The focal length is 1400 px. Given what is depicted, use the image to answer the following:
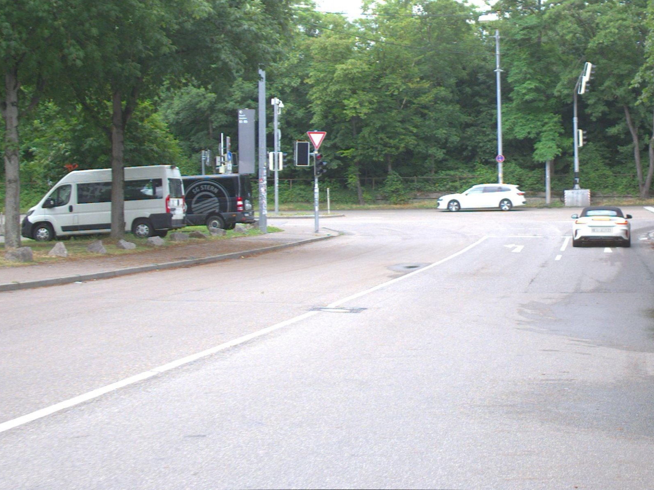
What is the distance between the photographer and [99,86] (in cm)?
3752

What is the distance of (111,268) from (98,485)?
76.1 feet

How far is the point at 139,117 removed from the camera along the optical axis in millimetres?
42578

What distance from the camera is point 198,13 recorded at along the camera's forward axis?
34.7 meters

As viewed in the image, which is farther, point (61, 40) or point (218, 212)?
point (218, 212)

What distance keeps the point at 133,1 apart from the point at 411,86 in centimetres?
4601

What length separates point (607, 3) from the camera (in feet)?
256

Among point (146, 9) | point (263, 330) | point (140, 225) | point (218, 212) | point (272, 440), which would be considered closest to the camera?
point (272, 440)

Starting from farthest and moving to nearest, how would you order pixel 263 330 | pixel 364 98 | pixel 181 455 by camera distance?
pixel 364 98 > pixel 263 330 > pixel 181 455

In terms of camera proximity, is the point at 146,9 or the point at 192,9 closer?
the point at 146,9

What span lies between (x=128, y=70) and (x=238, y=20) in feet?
11.8

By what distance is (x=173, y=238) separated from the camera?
42.5 meters

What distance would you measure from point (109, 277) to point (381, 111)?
167 ft

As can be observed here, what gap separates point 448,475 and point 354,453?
0.89 meters

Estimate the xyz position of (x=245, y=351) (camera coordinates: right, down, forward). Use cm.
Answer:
(-87, 113, 1494)

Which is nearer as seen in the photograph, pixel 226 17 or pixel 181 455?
pixel 181 455

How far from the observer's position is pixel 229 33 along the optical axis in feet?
130

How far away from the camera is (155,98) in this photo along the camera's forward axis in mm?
43558

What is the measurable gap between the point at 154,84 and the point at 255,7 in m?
4.21

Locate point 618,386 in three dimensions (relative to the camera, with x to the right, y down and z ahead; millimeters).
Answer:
(2592, 1250, 12447)

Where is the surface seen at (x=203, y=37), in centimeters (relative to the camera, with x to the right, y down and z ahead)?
(-357, -594, 4040)

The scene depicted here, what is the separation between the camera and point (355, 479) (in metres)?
8.11

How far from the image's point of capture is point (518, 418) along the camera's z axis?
10.5 m
